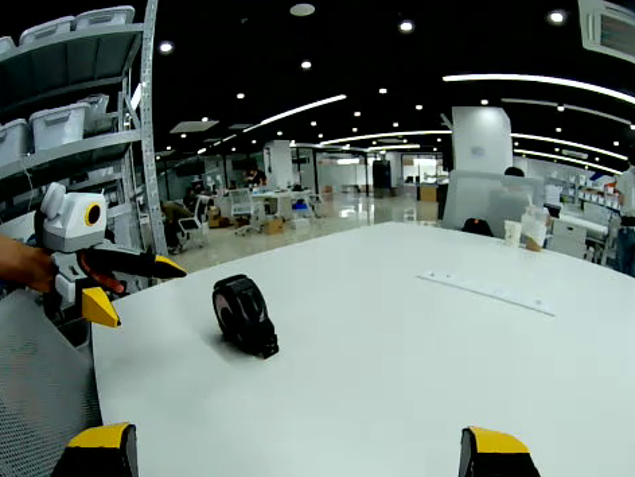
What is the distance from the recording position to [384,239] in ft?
2.946

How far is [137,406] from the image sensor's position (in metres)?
0.212

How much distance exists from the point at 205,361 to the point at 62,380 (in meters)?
0.185

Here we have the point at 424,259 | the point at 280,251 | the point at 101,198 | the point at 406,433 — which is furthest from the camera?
the point at 280,251

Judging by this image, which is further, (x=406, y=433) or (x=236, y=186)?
(x=236, y=186)

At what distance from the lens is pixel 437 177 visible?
5.202 meters

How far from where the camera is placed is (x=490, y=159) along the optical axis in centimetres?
439.9

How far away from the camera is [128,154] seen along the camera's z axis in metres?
1.178

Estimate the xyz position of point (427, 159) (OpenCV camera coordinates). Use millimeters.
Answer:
(2160, -1626, 5247)

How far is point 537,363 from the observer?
248 mm

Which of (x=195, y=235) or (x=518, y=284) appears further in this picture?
(x=195, y=235)

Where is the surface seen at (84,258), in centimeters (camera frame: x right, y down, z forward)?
(-27.3, 0.9, 25.4)

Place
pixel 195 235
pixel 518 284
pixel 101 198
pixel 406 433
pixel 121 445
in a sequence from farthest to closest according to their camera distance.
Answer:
pixel 195 235 > pixel 518 284 > pixel 101 198 > pixel 406 433 > pixel 121 445

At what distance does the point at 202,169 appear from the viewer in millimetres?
5174

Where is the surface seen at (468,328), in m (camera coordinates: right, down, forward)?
(0.216, 0.116, 0.347)

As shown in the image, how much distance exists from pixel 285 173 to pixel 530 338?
17.068 ft

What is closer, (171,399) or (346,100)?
(171,399)

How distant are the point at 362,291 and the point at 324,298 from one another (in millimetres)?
70

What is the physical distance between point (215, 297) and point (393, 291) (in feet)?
0.980

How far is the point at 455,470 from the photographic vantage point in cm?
14.0

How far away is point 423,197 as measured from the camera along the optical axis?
5.603m

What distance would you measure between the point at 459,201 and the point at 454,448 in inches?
46.55

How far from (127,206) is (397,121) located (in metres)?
5.309
